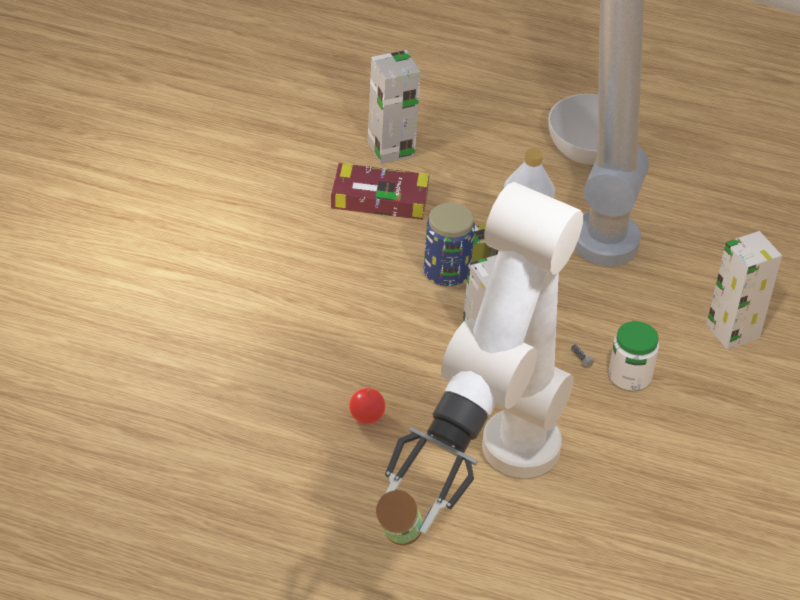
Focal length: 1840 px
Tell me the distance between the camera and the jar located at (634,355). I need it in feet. 10.2 ft.
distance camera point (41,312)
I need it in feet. 10.6 ft.
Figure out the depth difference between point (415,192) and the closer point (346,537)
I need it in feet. 1.7 ft.
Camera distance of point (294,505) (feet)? 9.6 ft.
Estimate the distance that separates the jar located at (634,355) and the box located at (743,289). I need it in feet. 0.7 ft.
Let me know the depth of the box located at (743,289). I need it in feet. 10.3 ft.
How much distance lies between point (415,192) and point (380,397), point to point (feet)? 1.7 ft.
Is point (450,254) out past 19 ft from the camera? No.
